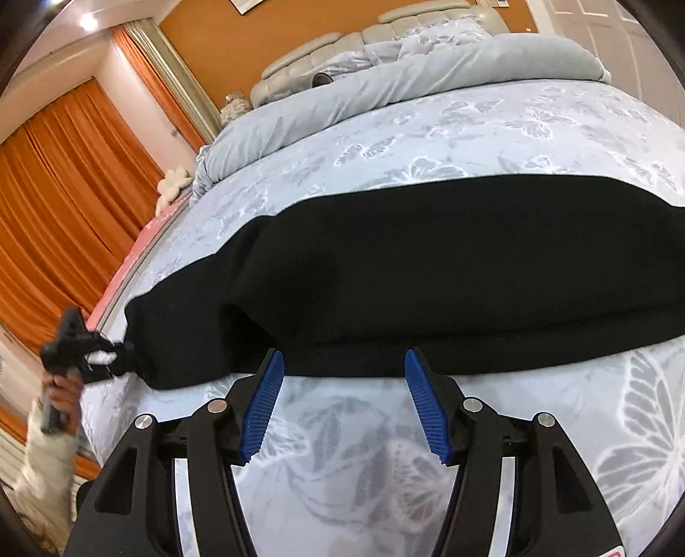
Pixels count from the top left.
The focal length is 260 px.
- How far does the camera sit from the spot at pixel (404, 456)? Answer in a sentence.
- The distance from the camera to the spot at pixel (404, 456) is 128 millimeters.
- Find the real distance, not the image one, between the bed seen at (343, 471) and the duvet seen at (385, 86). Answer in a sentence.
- A straight line from the bed seen at (343, 471) to the duvet seen at (385, 86) would be 905 millimeters long.
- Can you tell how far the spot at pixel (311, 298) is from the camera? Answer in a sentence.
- The estimated depth of the spot at pixel (311, 298) from the camera is 206 millimeters.
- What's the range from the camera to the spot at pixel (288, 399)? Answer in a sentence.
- The spot at pixel (288, 399) is at a depth of 190 millimeters.
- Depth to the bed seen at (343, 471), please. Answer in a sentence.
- The distance between the camera and the bed seen at (343, 471) comes out to 135 millimeters.
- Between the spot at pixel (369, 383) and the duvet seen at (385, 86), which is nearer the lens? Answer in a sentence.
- The nearer to the camera, of the duvet seen at (385, 86) and the spot at pixel (369, 383), is the spot at pixel (369, 383).
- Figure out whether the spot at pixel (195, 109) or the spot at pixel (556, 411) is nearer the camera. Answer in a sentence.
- In the comparison between the spot at pixel (556, 411) and the spot at pixel (195, 109), the closer to the camera is the spot at pixel (556, 411).
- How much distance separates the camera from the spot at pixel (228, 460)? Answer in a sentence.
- Measured from the camera, the spot at pixel (228, 460) is 61 millimeters away.
